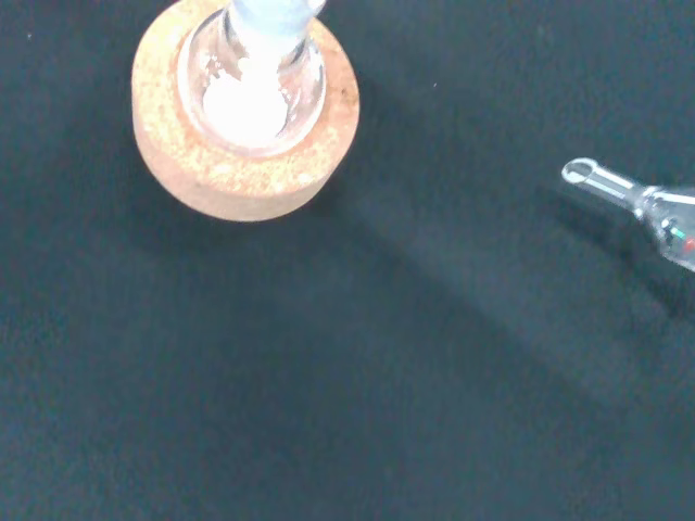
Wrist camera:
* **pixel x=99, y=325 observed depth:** 0.22 m
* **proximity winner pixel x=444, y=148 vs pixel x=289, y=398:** pixel x=289, y=398
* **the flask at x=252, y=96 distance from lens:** 0.22 m
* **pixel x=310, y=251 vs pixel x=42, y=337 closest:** pixel x=42, y=337
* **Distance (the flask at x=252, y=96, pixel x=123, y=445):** 0.12 m
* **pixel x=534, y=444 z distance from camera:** 0.26 m
